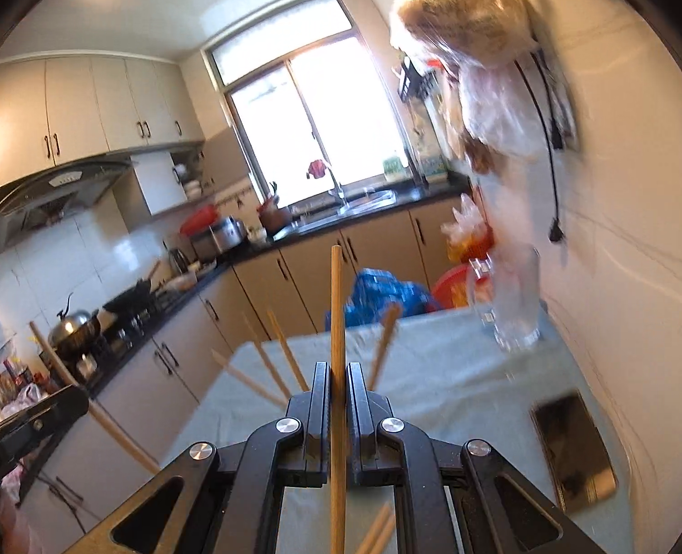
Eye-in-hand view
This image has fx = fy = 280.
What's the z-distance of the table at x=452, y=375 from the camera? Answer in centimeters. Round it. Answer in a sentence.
The z-distance from the camera to the table at x=452, y=375 is 38 centimeters.
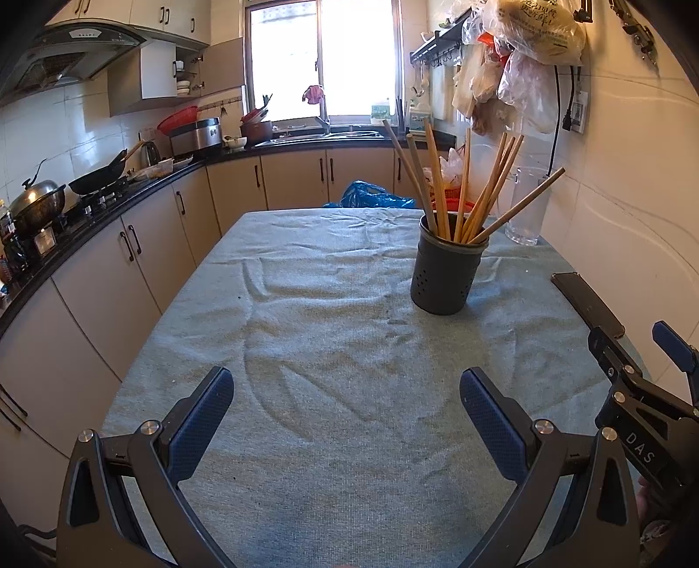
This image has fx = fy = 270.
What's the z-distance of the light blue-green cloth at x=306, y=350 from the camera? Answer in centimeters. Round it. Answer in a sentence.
The z-distance from the camera to the light blue-green cloth at x=306, y=350 is 27 centimeters.
